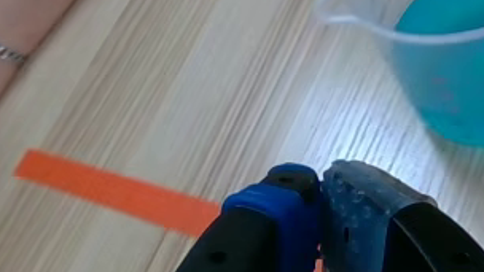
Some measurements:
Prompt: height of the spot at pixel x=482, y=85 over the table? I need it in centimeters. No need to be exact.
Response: Roughly 5 centimetres.

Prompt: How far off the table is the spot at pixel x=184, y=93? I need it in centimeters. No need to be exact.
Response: Roughly 0 centimetres.

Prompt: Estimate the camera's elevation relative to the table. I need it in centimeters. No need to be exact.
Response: Roughly 24 centimetres.

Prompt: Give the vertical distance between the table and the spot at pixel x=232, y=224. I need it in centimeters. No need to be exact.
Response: Roughly 16 centimetres.

